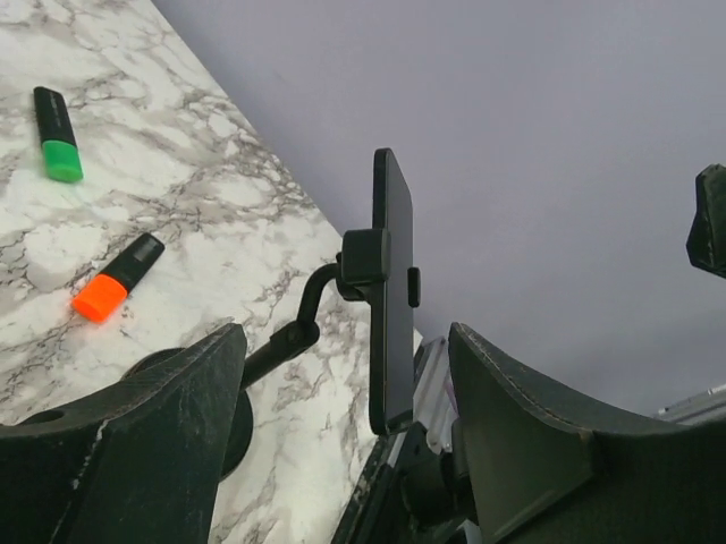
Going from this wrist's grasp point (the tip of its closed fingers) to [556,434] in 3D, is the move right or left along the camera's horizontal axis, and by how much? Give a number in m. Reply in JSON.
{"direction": "right", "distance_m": 0.035}

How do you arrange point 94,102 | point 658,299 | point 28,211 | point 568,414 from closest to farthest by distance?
point 568,414 → point 28,211 → point 94,102 → point 658,299

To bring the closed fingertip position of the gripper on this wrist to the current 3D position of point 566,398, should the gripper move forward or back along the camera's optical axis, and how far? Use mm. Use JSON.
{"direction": "back", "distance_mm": 65}

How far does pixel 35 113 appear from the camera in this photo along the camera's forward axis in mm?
395

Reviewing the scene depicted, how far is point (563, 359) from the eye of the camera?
69.5cm

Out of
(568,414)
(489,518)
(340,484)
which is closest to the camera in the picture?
(568,414)

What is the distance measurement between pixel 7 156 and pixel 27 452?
0.413 m

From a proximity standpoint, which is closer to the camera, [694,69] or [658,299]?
[694,69]

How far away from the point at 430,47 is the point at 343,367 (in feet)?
1.443

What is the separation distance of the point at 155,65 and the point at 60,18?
0.362ft

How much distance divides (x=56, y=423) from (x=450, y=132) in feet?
2.056

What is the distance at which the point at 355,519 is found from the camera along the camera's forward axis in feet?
1.377

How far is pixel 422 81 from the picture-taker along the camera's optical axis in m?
0.616

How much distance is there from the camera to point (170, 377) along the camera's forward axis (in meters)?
0.096

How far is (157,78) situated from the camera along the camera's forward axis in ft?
1.868

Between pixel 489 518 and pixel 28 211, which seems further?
pixel 28 211

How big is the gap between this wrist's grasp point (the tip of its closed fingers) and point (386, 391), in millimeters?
57

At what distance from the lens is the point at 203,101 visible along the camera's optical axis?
0.621 m

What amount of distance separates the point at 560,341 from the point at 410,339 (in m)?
0.515

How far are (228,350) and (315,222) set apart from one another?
55.1cm

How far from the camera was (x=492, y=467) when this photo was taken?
0.098 metres

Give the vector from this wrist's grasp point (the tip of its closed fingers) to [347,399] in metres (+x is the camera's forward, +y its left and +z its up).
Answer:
(0.356, 0.015, -0.120)

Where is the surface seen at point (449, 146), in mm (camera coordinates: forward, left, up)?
(635, -119, 187)

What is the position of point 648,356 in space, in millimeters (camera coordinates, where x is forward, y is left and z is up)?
(651, -416, -117)

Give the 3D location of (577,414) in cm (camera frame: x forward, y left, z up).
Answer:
(7.3, -3.5, -2.3)

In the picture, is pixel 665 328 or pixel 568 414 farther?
pixel 665 328

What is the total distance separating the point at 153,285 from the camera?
0.396 meters
